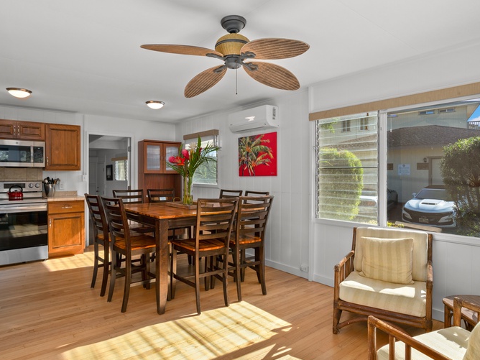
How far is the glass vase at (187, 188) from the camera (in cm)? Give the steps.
Edges: (187, 176), (187, 204)
Real size ≈ 32.8 cm
Size in the image = 204 − 176 = 28 px
Focal length ≈ 320 px
Depth = focal length × real size ÷ size in the image = 320 × 32.8 ÷ 28 = 374.9 cm
